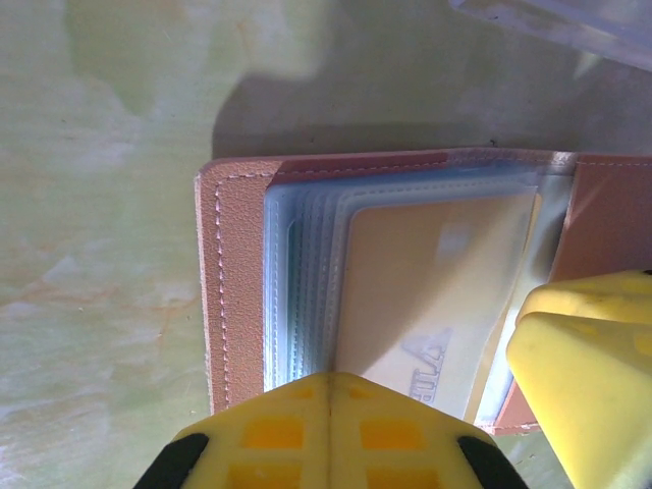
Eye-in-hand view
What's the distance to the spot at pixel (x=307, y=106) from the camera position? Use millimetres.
80 millimetres
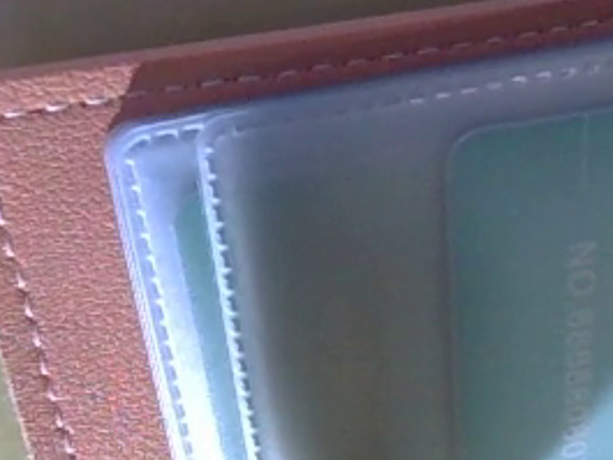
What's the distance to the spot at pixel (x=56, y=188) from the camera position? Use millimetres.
74 millimetres
